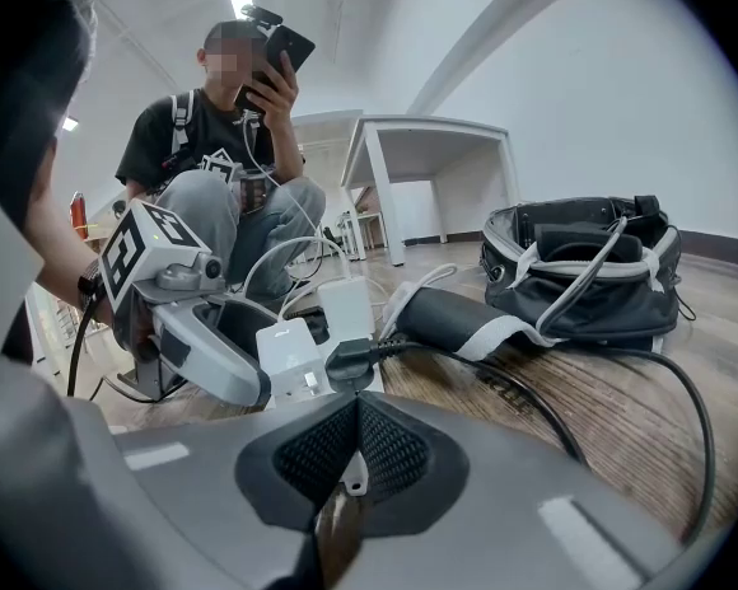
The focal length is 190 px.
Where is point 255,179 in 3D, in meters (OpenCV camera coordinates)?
(-0.277, -0.286, 0.389)

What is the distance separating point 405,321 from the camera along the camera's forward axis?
132mm

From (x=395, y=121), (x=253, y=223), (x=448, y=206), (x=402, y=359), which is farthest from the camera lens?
(x=448, y=206)

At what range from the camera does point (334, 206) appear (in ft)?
15.819

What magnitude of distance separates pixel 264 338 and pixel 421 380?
141 millimetres

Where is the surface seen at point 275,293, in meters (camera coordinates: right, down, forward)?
(-0.320, -0.007, 0.617)

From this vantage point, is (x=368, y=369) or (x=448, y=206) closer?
(x=368, y=369)

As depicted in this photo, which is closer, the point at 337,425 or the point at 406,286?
the point at 337,425

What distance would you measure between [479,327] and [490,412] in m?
0.078

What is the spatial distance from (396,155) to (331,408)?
4.854 feet

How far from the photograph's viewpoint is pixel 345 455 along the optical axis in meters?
0.086

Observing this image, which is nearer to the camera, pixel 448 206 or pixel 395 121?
pixel 395 121

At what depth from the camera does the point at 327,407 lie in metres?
0.087

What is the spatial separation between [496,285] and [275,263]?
56.8cm

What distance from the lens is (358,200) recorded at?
4.245 metres

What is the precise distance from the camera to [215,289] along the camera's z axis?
0.159m

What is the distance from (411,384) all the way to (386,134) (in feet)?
3.697

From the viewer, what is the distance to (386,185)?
2.846ft

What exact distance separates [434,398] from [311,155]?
572.4 centimetres

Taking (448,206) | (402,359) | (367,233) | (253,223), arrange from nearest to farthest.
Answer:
(402,359) → (253,223) → (448,206) → (367,233)

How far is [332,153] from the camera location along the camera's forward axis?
4.337 m

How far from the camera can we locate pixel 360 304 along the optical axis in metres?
0.200

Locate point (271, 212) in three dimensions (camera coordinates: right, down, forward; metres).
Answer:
(-0.258, -0.220, 0.456)
